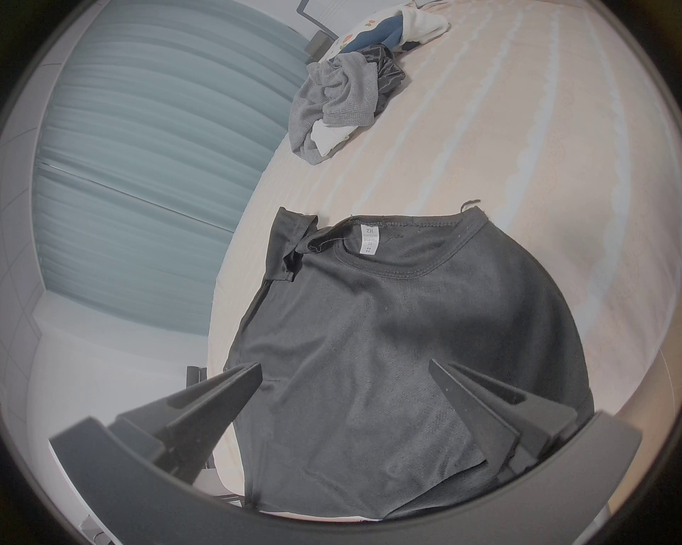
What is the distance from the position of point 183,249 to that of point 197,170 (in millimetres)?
734

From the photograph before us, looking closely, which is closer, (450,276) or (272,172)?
(450,276)

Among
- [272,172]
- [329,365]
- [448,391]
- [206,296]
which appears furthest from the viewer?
[206,296]

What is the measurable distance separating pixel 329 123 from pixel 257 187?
0.927 meters

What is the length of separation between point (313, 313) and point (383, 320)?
102 millimetres

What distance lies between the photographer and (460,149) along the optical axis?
0.132m

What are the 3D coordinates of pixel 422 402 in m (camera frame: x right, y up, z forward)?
(0.055, -0.088, 0.102)

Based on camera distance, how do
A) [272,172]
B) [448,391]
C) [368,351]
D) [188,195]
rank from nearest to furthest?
[448,391] → [368,351] → [272,172] → [188,195]

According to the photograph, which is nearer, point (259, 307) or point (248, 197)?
point (259, 307)

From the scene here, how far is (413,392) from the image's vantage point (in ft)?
0.361

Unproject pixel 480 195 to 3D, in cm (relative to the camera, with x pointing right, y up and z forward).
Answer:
(10.8, 5.9, 11.5)

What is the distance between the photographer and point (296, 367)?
0.722ft

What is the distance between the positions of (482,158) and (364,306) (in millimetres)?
168

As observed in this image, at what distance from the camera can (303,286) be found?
256mm

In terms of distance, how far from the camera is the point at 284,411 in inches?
8.52

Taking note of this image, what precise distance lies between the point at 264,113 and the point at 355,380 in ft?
5.421

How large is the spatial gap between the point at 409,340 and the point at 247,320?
375 millimetres

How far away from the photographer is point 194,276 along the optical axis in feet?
5.207

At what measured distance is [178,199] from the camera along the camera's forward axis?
1.130 meters

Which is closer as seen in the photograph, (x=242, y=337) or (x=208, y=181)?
(x=242, y=337)

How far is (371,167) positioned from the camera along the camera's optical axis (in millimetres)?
222

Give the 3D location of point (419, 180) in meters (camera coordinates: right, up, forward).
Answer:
(0.078, 0.091, 0.161)

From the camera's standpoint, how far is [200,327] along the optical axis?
200.8 centimetres
